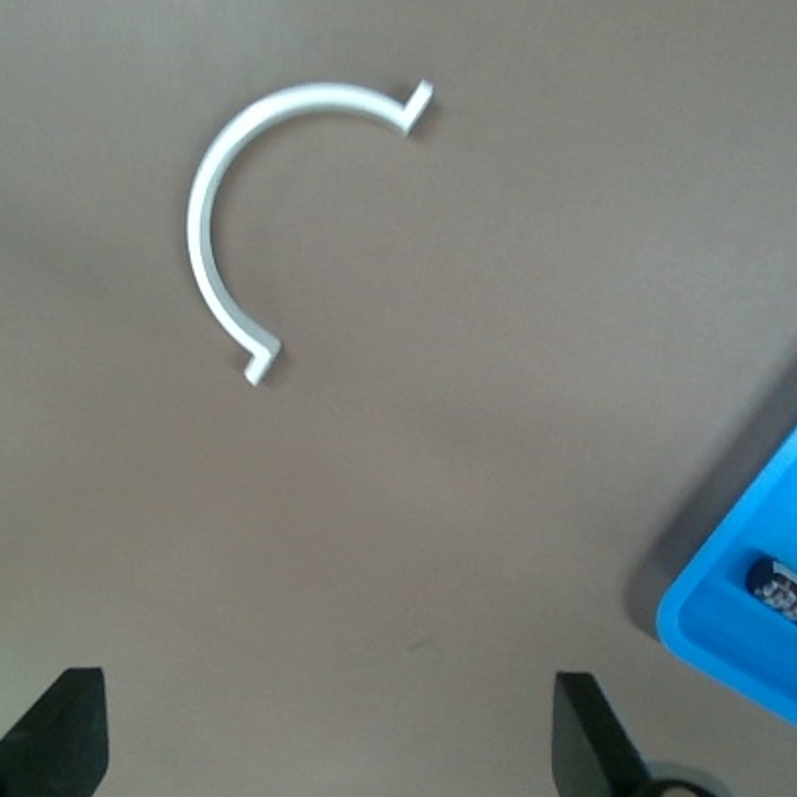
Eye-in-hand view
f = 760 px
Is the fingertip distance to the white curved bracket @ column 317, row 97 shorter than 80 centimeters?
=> Yes.
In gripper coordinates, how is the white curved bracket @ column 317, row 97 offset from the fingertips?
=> Left: 2.4 centimeters; up: 22.2 centimeters; forward: 28.2 centimeters.
